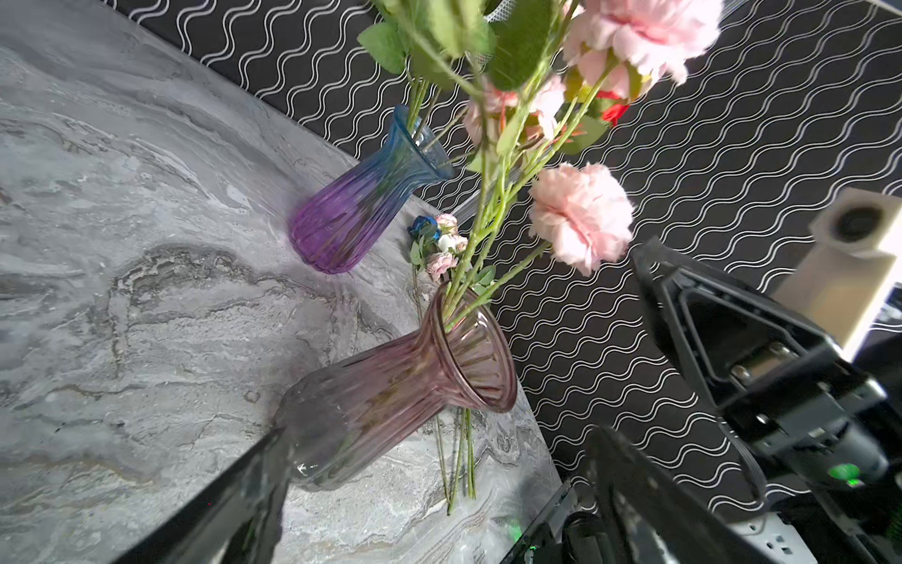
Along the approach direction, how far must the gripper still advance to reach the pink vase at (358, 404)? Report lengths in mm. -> Approx. 114 mm.
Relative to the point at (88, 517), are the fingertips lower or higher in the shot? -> Higher.
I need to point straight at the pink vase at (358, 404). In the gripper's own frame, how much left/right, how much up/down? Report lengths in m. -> 0.068 m left, 0.115 m down.
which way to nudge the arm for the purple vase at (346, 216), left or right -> Left.
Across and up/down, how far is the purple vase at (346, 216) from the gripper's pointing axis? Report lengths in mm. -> 125 mm left, 39 mm down.
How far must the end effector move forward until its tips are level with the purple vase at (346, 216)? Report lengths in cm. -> Approx. 32.2 cm.
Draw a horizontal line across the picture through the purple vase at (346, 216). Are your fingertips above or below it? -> Below.
